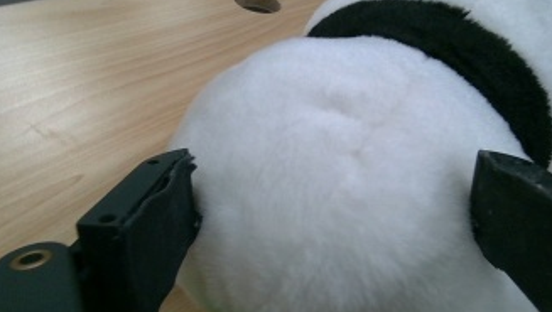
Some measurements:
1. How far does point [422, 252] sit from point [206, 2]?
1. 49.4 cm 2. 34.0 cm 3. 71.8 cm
2
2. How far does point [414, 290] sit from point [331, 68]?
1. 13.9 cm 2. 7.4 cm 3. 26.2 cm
2
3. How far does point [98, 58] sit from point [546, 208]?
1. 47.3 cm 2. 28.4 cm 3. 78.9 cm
2
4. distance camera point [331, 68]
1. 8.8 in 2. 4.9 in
2
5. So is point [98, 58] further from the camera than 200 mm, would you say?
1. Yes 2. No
1
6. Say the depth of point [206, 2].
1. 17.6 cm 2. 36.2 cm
2
